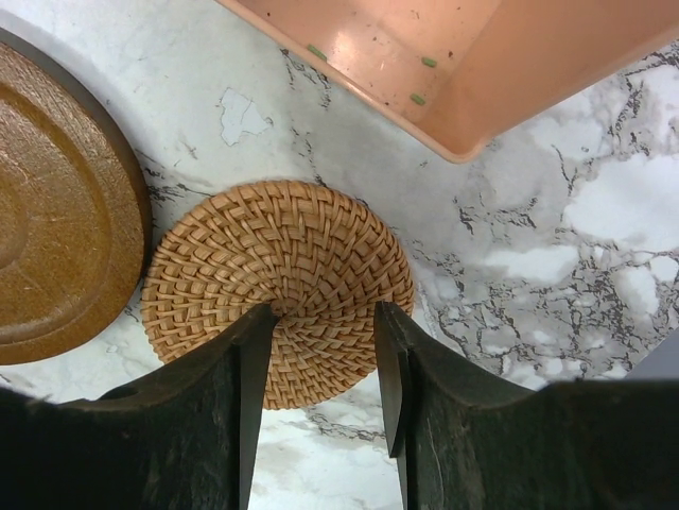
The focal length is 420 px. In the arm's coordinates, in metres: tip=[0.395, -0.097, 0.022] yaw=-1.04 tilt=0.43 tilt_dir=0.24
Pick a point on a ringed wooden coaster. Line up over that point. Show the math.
Ringed wooden coaster: pixel (74, 199)
Going straight down, the gripper lands at: (321, 301)
Gap right in the image ≈ -0.073 m
Gap up in the image ≈ 0.044 m
Image right, in the arm's axes = (cos(yaw), sin(yaw)) = (cos(-1.04), sin(-1.04)) = (0.506, -0.862)
Image up, in the arm's axes = (-sin(yaw), cos(yaw)) = (0.862, 0.506)
Move = gap right * image right + gap up * image up = -0.073 * (0.506, -0.862) + 0.044 * (0.862, 0.506) = (0.001, 0.085) m
Goal = tip + move = (0.395, -0.097) + (0.001, 0.085) = (0.396, -0.012) m
Distance to move = sqrt(0.001^2 + 0.085^2) = 0.085 m
Lined up to begin with (within 0.02 m)? 0.085 >= 0.02, so no
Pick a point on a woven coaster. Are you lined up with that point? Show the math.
Woven coaster: pixel (295, 247)
Going straight down, the gripper lands at: (321, 301)
Gap right in the image ≈ -0.008 m
Gap up in the image ≈ 0.022 m
Image right, in the arm's axes = (cos(yaw), sin(yaw)) = (cos(-1.04), sin(-1.04)) = (0.506, -0.862)
Image up, in the arm's axes = (-sin(yaw), cos(yaw)) = (0.862, 0.506)
Move = gap right * image right + gap up * image up = -0.008 * (0.506, -0.862) + 0.022 * (0.862, 0.506) = (0.015, 0.018) m
Goal = tip + move = (0.395, -0.097) + (0.015, 0.018) = (0.410, -0.079) m
Distance to move = sqrt(0.015^2 + 0.018^2) = 0.023 m
Lined up (within 0.02 m)? 0.023 >= 0.02, so no
